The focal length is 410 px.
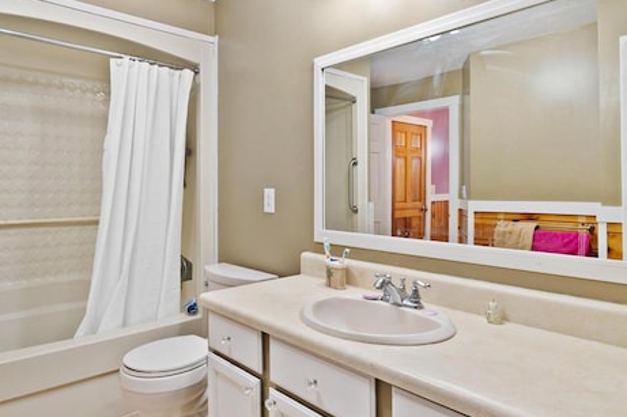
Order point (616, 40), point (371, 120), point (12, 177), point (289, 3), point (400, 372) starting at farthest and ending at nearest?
point (12, 177) → point (289, 3) → point (371, 120) → point (616, 40) → point (400, 372)

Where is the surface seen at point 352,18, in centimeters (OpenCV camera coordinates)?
(16, -80, 173)

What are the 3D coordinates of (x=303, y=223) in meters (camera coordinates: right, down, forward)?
(-0.05, 0.07, 1.99)

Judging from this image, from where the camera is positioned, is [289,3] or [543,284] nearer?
[543,284]

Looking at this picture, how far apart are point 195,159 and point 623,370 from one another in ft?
7.47

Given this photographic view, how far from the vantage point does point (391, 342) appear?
1075mm

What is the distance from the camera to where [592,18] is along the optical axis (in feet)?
3.78

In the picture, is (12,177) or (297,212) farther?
(12,177)

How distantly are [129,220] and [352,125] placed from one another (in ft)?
4.48

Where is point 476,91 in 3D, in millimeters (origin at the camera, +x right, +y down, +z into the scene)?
(533, -385, 1386)

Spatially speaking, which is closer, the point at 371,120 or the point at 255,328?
the point at 255,328

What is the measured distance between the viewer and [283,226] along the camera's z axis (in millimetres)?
2099

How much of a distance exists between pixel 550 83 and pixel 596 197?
1.13ft

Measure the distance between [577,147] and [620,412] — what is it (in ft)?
2.26

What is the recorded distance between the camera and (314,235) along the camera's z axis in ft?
6.29

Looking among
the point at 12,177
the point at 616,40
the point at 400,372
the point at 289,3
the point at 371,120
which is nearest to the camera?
the point at 400,372

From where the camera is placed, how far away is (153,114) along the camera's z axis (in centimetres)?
233

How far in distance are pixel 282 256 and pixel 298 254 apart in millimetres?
127

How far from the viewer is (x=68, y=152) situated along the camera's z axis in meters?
2.59

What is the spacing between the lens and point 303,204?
6.54ft

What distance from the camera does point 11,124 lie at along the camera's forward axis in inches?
93.3

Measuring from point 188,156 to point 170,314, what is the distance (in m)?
1.00

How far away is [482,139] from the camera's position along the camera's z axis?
138 cm
